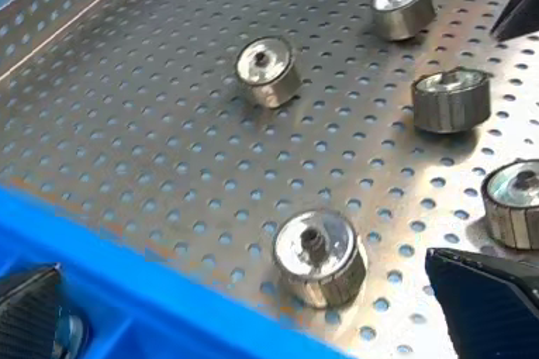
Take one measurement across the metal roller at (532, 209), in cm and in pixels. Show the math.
Physical size ≈ 3.8 cm
Edges: (528, 161), (537, 248)
Size in the image = √((537 - 528)² + (248 - 161)²) = 87 px
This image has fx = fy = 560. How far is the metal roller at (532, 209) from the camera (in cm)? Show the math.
Depth = focal length × physical size / size in the image = 560 × 3.8 / 87 = 24.5 cm
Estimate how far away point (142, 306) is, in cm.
17.4
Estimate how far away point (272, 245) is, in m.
0.261
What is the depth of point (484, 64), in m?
0.332
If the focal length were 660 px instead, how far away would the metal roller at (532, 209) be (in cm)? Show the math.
Depth = focal length × physical size / size in the image = 660 × 3.8 / 87 = 28.8 cm
